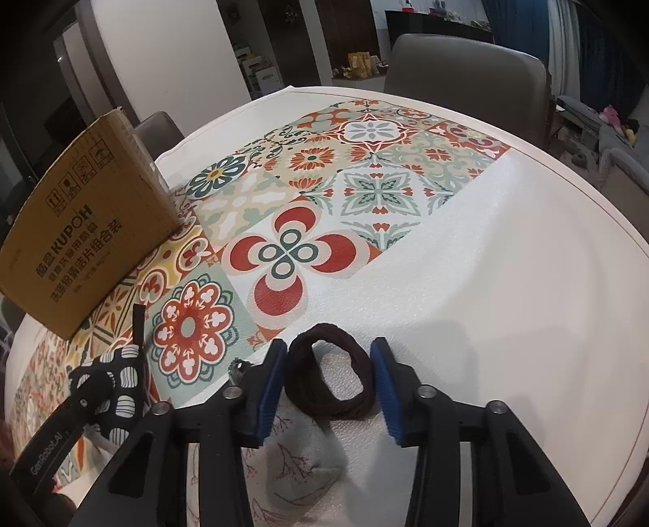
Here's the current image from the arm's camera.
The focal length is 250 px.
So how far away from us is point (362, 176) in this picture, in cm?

21.4 cm

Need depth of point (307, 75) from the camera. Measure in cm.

217.5 cm

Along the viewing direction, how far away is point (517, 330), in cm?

11.4 cm

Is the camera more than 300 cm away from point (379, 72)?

no

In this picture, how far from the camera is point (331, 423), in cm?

11.0 cm

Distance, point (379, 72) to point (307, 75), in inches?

36.6 in

